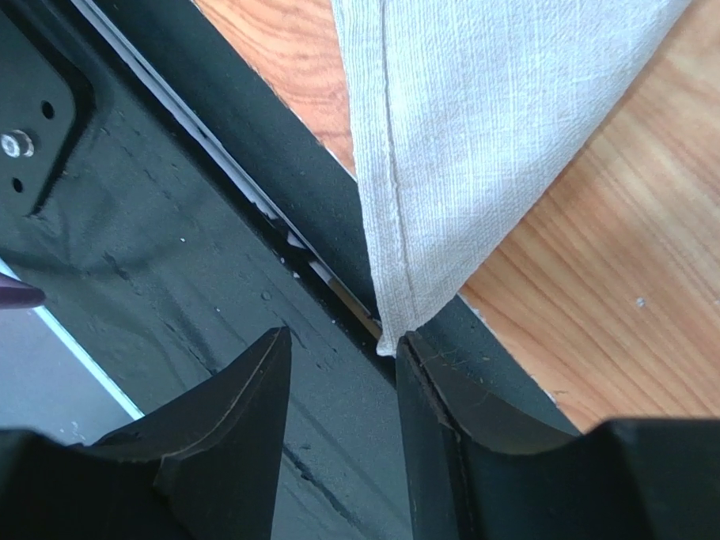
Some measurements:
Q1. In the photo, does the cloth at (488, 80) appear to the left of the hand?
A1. nope

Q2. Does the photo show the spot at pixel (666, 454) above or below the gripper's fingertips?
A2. below

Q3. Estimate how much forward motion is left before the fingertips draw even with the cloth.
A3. 3.6cm

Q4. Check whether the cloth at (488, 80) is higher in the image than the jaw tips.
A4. yep

